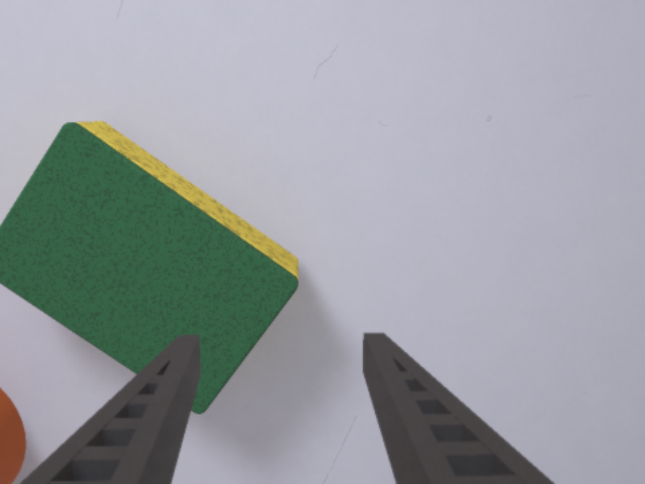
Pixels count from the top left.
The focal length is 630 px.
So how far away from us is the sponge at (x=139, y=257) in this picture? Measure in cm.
21.7

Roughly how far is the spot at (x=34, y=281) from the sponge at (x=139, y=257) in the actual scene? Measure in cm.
3.9

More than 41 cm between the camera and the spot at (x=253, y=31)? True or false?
false

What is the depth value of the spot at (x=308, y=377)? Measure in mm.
268

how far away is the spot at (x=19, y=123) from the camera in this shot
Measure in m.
0.243

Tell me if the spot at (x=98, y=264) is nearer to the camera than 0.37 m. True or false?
true

